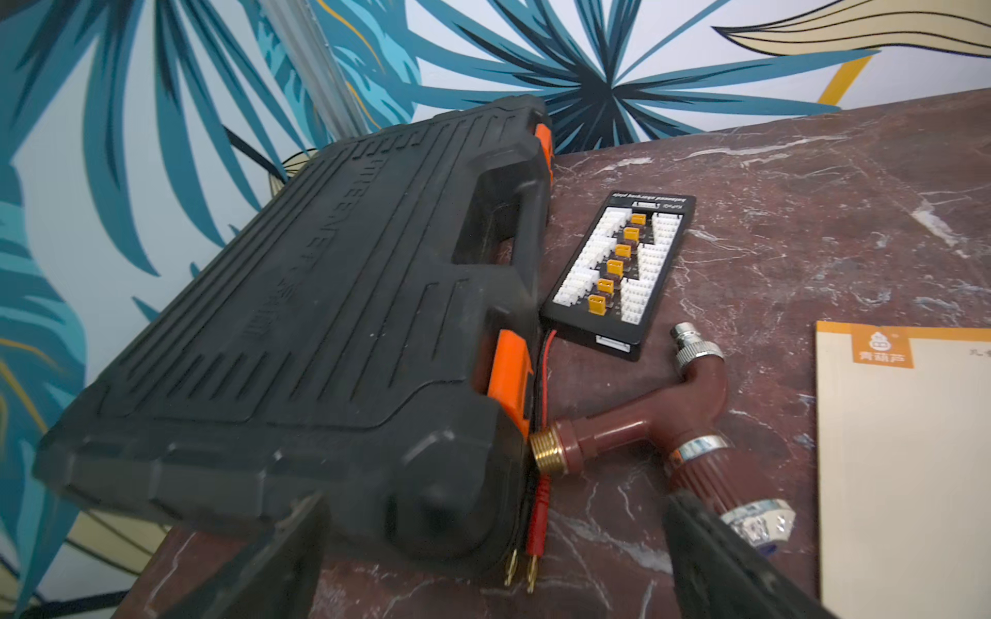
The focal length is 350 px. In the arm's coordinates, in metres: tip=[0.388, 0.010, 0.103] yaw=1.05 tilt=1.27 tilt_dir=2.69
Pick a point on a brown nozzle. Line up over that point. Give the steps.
Brown nozzle: pixel (669, 418)
Going straight down, the gripper lands at: (538, 575)
Error right in the picture ≈ 0.070 m
Error up in the picture ≈ 0.049 m
Picture right, in the arm's axes = (cos(yaw), sin(yaw)) = (cos(1.05), sin(1.05)) = (0.498, 0.867)
Picture up, in the arm's axes = (-sin(yaw), cos(yaw)) = (-0.867, 0.498)
Move = error right × picture right + error up × picture up = 0.070 × (0.498, 0.867) + 0.049 × (-0.867, 0.498) = (-0.008, 0.085) m
Target = tip + move = (0.388, 0.010) + (-0.008, 0.085) = (0.380, 0.095) m
Length of the move = √((-0.008)² + 0.085²) = 0.085 m
Lined up before the move (within 0.02 m)? 0.085 ≥ 0.02, so no
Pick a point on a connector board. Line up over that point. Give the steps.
Connector board: pixel (600, 304)
Going straight down, the gripper lands at: (538, 575)
Error right in the picture ≈ 0.055 m
Error up in the picture ≈ 0.129 m
Picture right, in the arm's axes = (cos(yaw), sin(yaw)) = (cos(1.05), sin(1.05)) = (0.498, 0.867)
Picture up, in the arm's axes = (-sin(yaw), cos(yaw)) = (-0.867, 0.498)
Move = error right × picture right + error up × picture up = 0.055 × (0.498, 0.867) + 0.129 × (-0.867, 0.498) = (-0.084, 0.112) m
Target = tip + move = (0.388, 0.010) + (-0.084, 0.112) = (0.304, 0.122) m
Length of the move = √((-0.084)² + 0.112²) = 0.140 m
Lined up before the move (within 0.02 m)? 0.140 ≥ 0.02, so no
